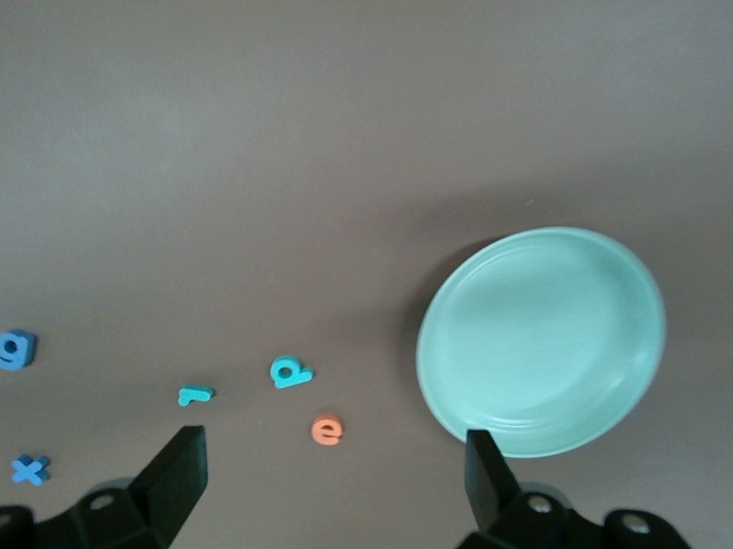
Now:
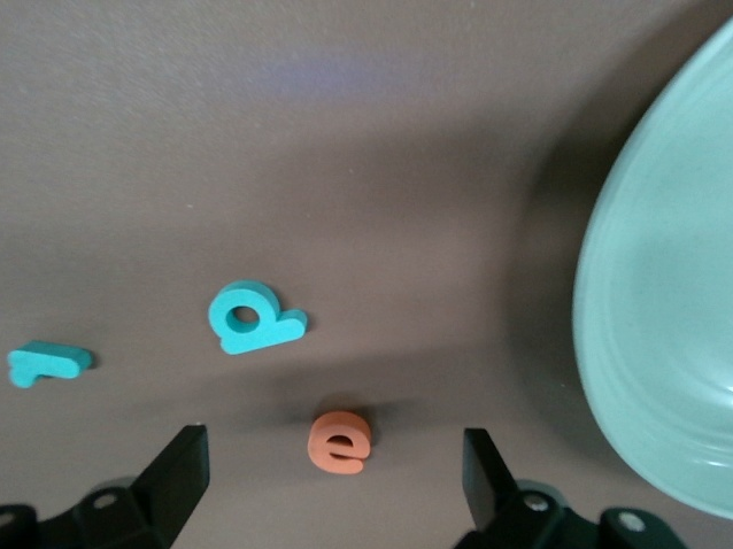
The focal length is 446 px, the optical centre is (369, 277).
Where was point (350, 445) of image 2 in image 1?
[332, 430]
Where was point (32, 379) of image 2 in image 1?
[188, 402]
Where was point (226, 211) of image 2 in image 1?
[280, 328]
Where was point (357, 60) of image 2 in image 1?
[333, 273]
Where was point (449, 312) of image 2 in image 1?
[373, 368]
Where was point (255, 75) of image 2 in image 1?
[293, 279]
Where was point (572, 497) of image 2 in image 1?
[438, 455]
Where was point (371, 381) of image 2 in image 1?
[341, 399]
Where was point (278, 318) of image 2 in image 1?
[300, 372]
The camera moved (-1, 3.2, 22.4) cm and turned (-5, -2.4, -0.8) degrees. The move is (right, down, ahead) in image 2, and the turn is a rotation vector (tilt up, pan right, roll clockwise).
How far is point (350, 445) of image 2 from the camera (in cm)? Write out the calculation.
In image 1: (332, 430)
Lens distortion: small
Corrected for the turn = (332, 430) rotated by (5, 2.4, 0.8) degrees = (350, 387)
Shift in y = 387 - 445 = -58 px
Pixels from centre = 387 - 277 = 110 px
Depth = (focal length * move down - pixels from centre * move ahead) / shift = (446 * 3.2 - 110 * 22.4) / (-58) = (1427.2 - 2464) / (-58) = -1036.8 / (-58) = 17.9 cm
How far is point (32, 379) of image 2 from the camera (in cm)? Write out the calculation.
In image 1: (188, 402)
Lens distortion: small
Corrected for the turn = (188, 402) rotated by (5, 2.4, 0.8) degrees = (211, 357)
Shift in x = 211 - 32 = 179 px
Pixels from centre = 211 - 369 = -158 px
Depth = (focal length * move right - pixels from centre * move ahead) / shift = (446 * (-1) - (-158) * 22.4) / 179 = (-446 - (-3539.2)) / 179 = 3093.2 / 179 = 17.3 cm
